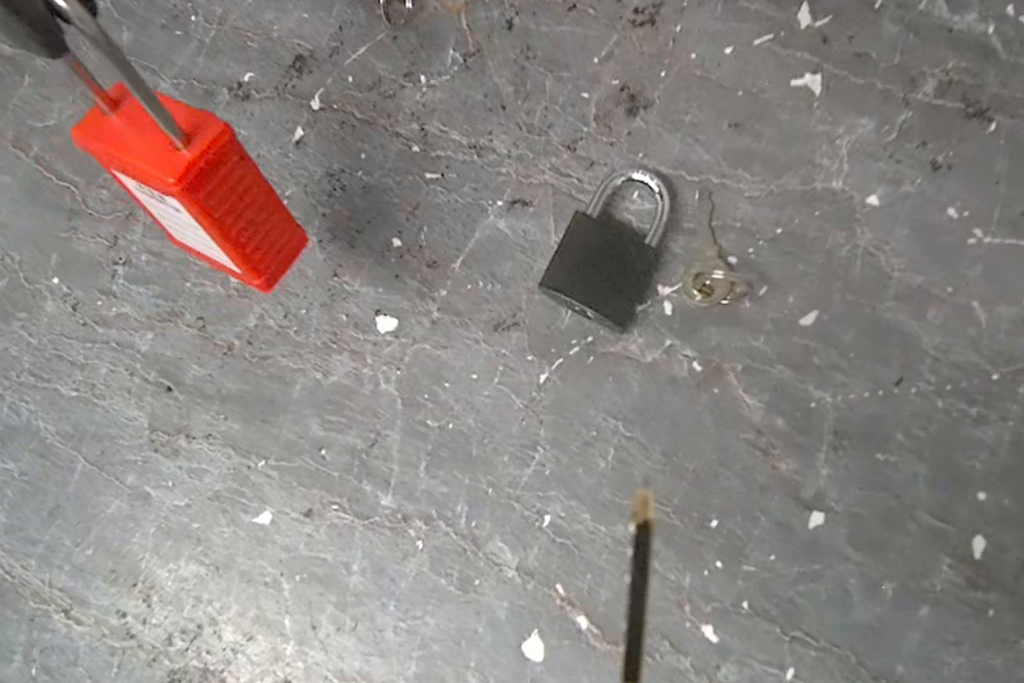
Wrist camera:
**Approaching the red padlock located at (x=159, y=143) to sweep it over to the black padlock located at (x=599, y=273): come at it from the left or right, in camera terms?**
left

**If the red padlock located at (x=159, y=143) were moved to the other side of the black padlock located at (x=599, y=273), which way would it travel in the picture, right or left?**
right

